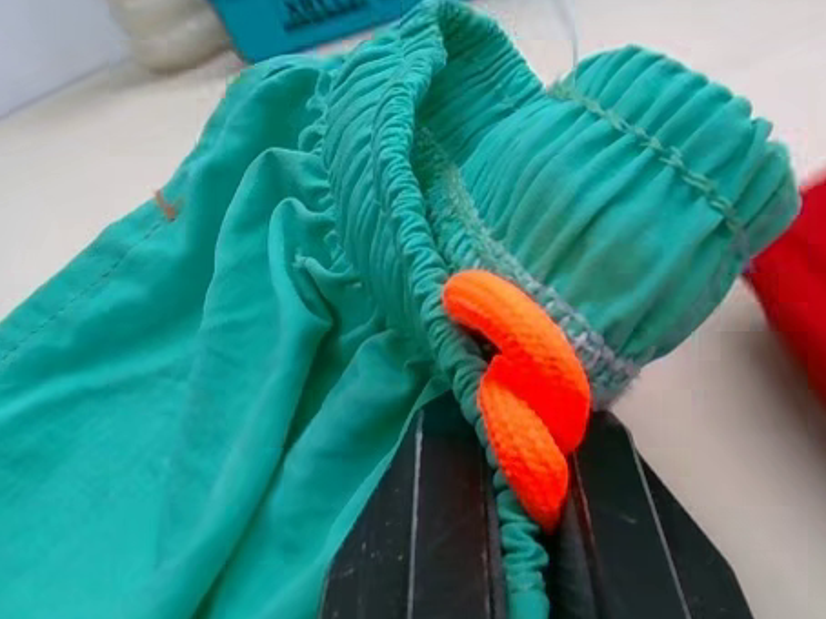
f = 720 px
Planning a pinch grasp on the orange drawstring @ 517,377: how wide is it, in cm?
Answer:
1.1 centimetres
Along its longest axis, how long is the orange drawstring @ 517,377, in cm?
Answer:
2.4 centimetres
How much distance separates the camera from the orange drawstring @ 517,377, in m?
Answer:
0.069 metres
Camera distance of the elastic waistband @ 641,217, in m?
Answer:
0.076 metres
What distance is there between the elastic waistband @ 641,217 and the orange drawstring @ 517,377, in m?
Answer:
0.023 metres
